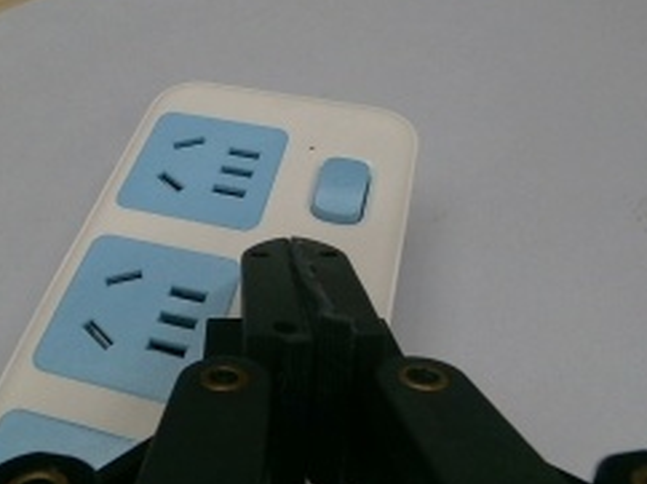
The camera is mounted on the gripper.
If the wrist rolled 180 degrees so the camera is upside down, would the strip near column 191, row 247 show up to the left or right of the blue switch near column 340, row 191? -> Right
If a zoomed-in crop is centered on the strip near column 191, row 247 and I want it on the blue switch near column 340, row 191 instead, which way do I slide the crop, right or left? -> Right
